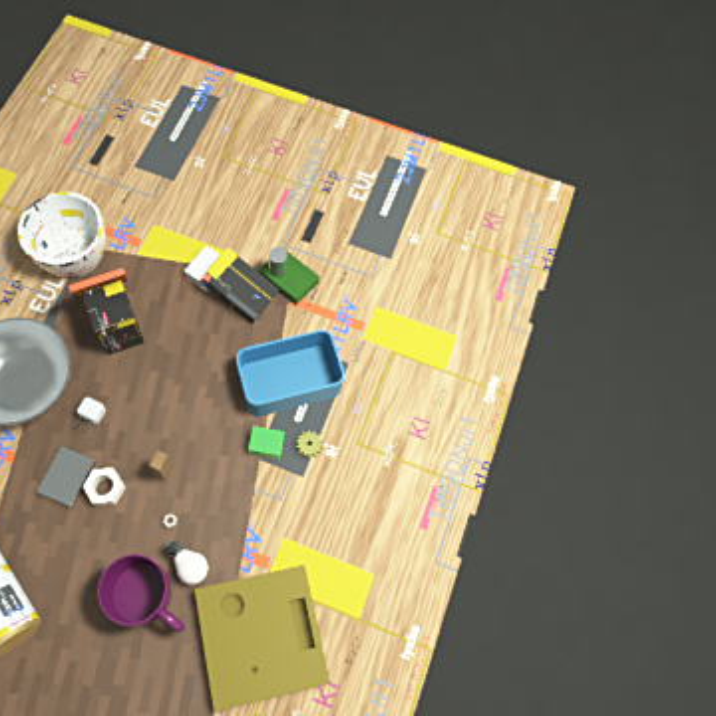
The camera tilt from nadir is 23 degrees.
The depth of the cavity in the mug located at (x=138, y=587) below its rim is 57 millimeters.
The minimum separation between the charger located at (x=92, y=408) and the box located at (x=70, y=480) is 24 millimeters.
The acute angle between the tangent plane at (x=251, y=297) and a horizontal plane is 15 degrees.
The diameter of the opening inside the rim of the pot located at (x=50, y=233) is 95 millimeters.
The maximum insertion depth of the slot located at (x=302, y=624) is 17 millimeters.
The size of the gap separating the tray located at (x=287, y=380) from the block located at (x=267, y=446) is 19 millimeters.
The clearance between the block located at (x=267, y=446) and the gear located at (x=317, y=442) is 16 millimeters.
